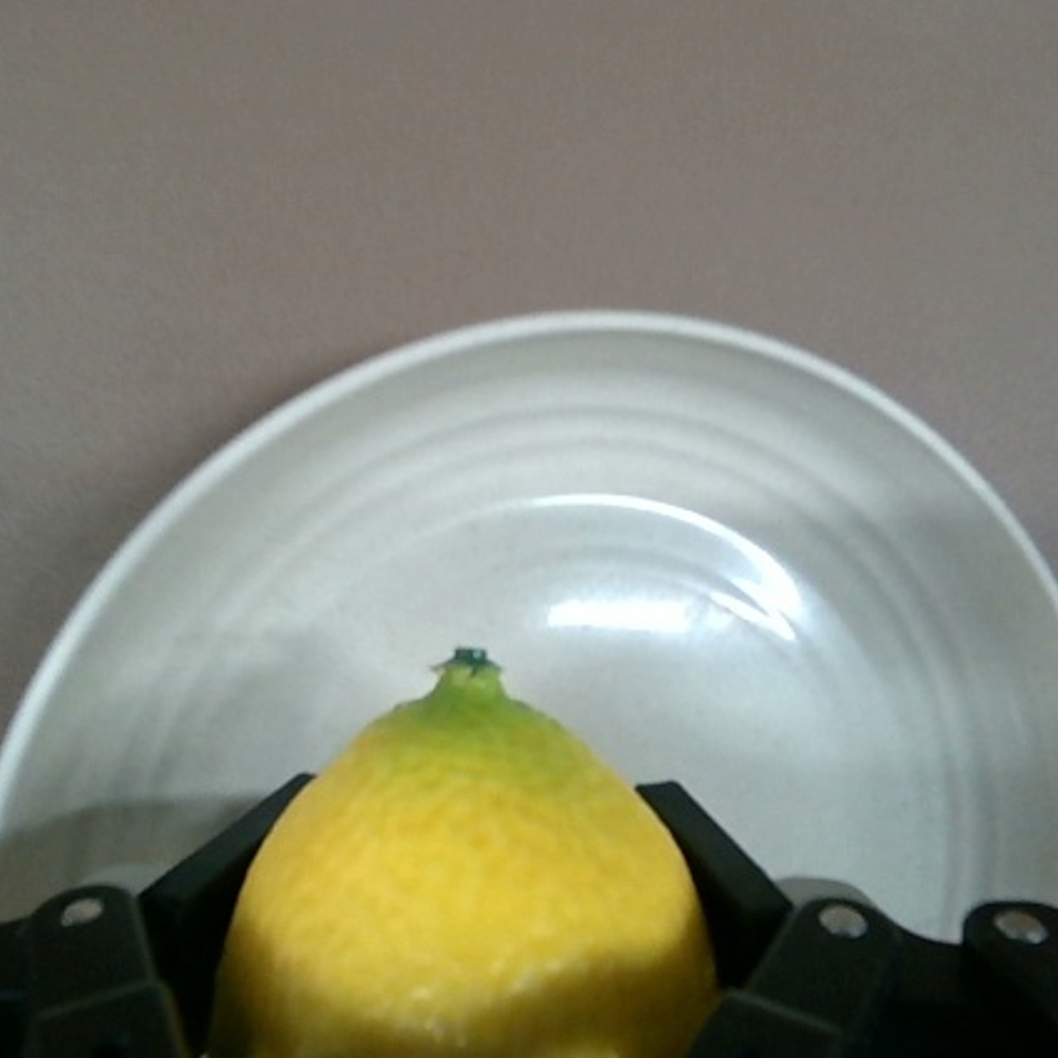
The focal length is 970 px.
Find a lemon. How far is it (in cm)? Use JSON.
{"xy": [469, 889], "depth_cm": 9.9}
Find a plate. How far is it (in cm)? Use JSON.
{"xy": [710, 548], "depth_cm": 17.6}
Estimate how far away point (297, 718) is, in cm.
15.7
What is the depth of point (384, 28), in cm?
17.6
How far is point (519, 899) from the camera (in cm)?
9.9
